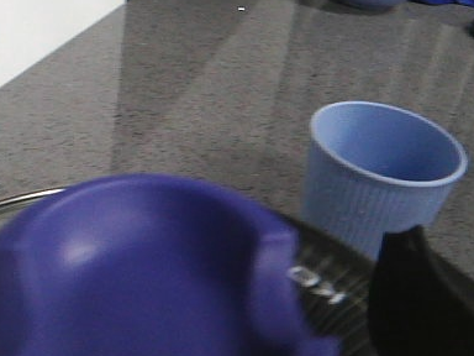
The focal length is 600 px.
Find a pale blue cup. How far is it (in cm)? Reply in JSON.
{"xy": [409, 166], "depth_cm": 35.8}
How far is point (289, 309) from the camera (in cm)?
11.5
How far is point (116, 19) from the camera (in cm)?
71.3
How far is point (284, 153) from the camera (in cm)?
50.2
